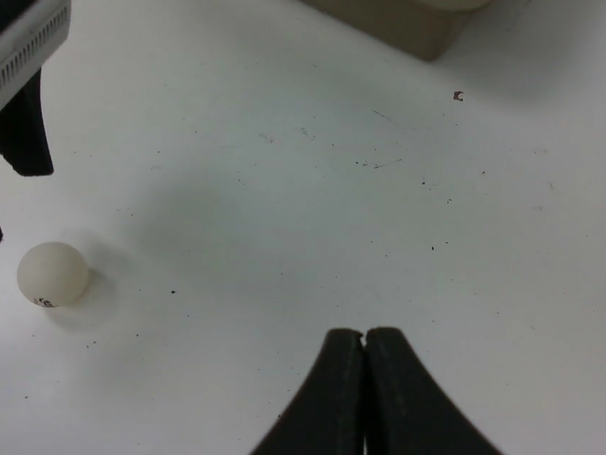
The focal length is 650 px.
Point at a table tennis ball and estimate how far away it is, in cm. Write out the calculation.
Location: (52, 273)
Opposite edges: (47, 242), (57, 305)
Apparent span = √((57 - 47)² + (305 - 242)²) = 64 px
Actual span ≈ 4.0 cm
Depth = focal length × actual span / apparent span = 650 × 4.0 / 64 = 40.6 cm
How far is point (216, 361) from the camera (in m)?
0.41
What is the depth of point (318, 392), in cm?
9.1
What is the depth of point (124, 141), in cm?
48.8
